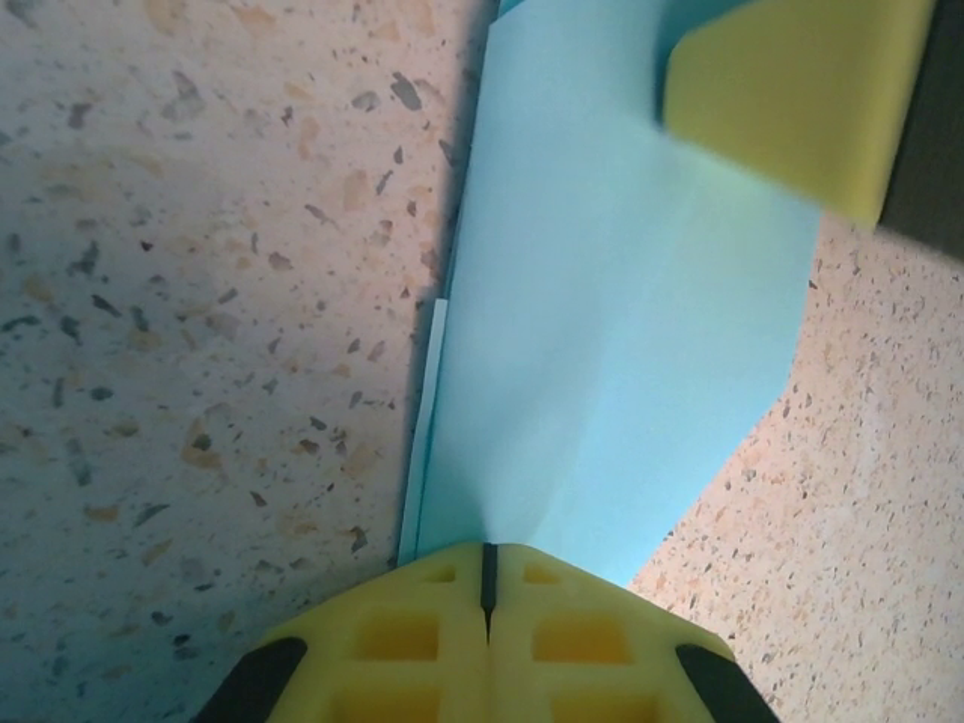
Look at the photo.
<question>Am I, at my fingertips, closer than 6 centimeters to the paper @ (603, 332)?
1) No
2) Yes</question>
<answer>2) Yes</answer>
